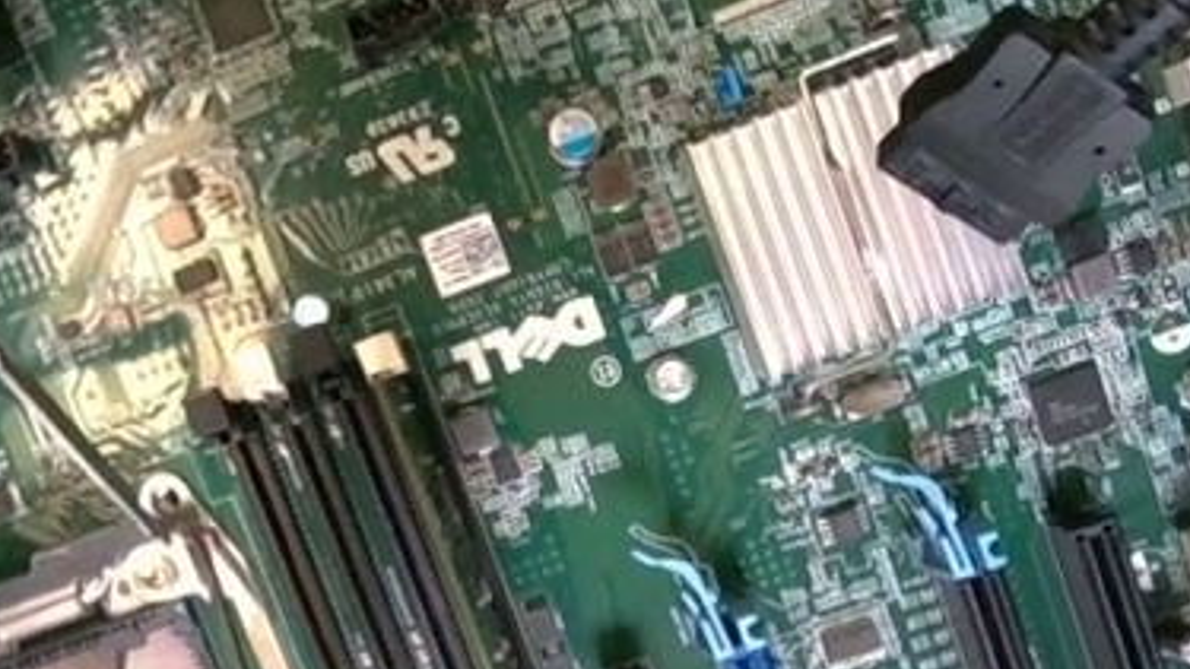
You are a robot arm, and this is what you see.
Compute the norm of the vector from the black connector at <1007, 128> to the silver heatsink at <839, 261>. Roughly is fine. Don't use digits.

Two inches.

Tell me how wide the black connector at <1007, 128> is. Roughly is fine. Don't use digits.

One inch.

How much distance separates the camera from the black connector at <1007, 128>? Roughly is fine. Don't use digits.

Six inches.

